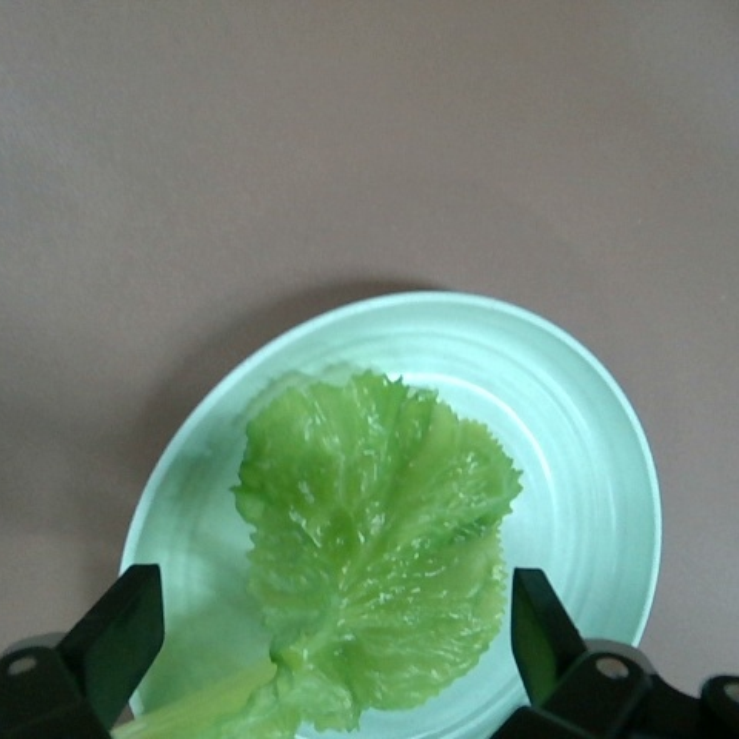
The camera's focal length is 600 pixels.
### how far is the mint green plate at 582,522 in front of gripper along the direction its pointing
I'd say 2.9 in.

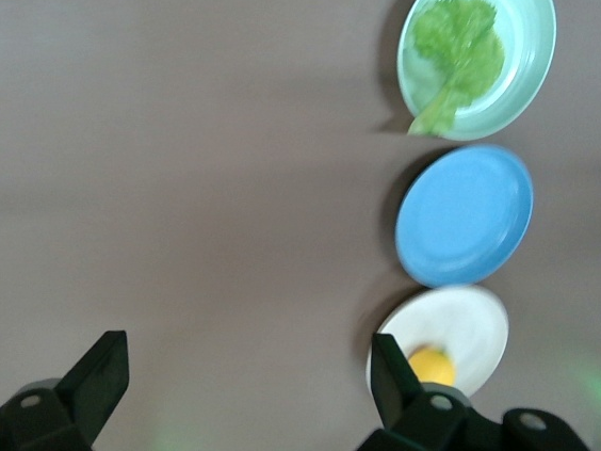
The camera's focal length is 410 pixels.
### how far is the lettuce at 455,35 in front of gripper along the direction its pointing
I'd say 12.5 in.

